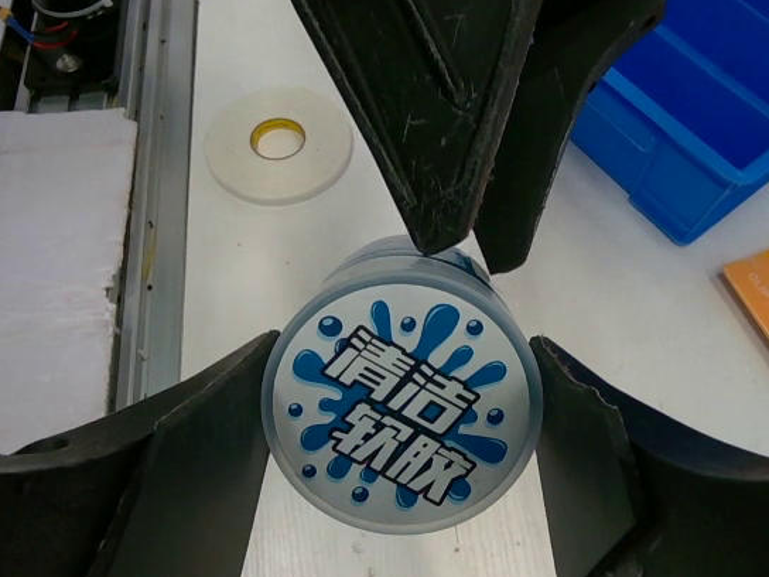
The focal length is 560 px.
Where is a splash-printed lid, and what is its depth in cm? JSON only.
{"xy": [403, 396], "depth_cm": 12.3}
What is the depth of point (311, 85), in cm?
45.9
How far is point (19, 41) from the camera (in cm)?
46.9
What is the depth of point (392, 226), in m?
0.400
